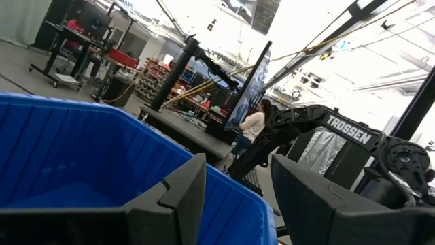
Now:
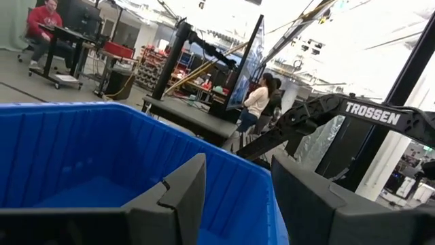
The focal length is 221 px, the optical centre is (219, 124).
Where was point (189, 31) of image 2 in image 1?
[197, 48]
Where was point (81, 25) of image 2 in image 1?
[90, 30]
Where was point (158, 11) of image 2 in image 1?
[167, 27]
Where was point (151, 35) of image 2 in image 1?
[157, 49]
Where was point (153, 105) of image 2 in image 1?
[150, 115]
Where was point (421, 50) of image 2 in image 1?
[424, 95]
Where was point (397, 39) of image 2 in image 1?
[392, 84]
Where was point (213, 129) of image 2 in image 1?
[208, 148]
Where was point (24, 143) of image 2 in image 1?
[3, 136]
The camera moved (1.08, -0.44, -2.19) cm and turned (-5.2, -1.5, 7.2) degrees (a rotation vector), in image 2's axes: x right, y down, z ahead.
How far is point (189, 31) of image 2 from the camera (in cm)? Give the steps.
Match in image 1: (197, 48)
Lens distortion: small
With the camera's turn undone = (197, 48) rotated by (5.2, 1.5, -7.2) degrees = (191, 28)
Shift in y = 28 − 31 = -3 px, too small to triangulate
Estimated depth ≈ 105.1 cm
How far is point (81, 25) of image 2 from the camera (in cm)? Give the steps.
Match in image 1: (90, 30)
Lens distortion: small
With the camera's turn undone = (90, 30) rotated by (5.2, 1.5, -7.2) degrees = (80, 24)
Shift in x = 80 − 81 = -1 px, too small to triangulate
Estimated depth ≈ 370.3 cm
